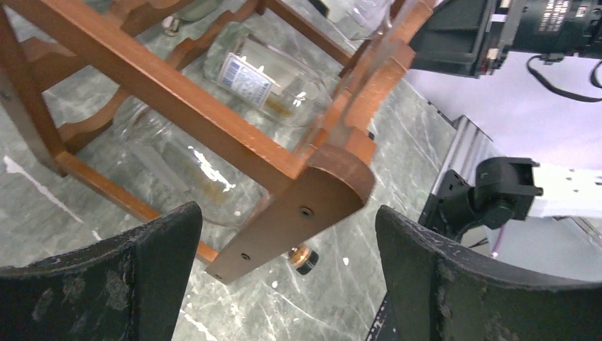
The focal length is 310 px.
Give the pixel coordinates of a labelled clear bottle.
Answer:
[270,78]

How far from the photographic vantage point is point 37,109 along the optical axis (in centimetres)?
23.1

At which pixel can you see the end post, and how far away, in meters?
[305,206], 0.144 meters

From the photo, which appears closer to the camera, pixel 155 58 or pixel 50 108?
pixel 155 58

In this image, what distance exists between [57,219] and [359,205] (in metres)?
0.32

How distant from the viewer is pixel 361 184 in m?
0.12

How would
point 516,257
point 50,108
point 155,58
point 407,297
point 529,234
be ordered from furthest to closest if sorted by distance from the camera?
1. point 529,234
2. point 516,257
3. point 50,108
4. point 155,58
5. point 407,297

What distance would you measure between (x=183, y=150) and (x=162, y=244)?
0.877ft

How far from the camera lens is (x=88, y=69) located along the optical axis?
375mm

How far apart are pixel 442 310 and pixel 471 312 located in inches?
0.58

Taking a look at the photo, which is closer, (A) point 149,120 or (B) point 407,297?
(B) point 407,297

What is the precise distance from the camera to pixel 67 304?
0.208 ft

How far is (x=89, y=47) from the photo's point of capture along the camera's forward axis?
0.432 ft

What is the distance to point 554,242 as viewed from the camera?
0.64 metres

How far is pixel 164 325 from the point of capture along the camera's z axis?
0.358 ft

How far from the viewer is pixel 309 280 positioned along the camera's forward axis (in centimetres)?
38.2

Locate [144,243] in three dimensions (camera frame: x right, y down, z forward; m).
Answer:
(-0.048, 0.022, 0.094)

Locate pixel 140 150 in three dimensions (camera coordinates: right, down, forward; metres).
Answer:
(-0.167, -0.023, 0.319)

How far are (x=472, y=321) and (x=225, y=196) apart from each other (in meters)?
0.32
